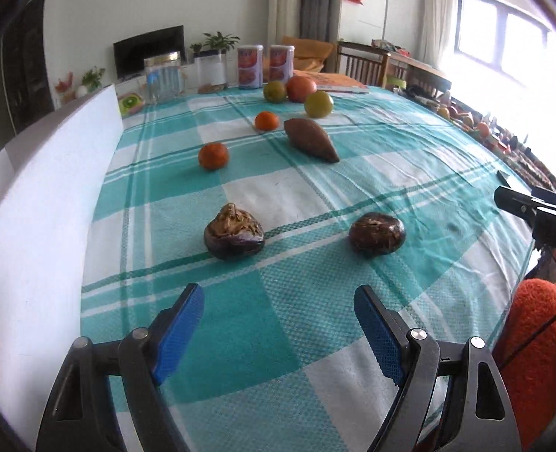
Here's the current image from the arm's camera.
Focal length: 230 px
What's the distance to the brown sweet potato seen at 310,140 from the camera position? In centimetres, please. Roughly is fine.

25cm

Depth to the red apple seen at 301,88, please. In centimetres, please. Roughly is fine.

39cm

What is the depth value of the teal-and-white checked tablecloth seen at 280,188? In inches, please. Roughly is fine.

8in

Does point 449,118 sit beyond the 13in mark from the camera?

yes

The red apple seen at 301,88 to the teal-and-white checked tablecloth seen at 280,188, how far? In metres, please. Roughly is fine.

0.30m

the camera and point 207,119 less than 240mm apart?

no

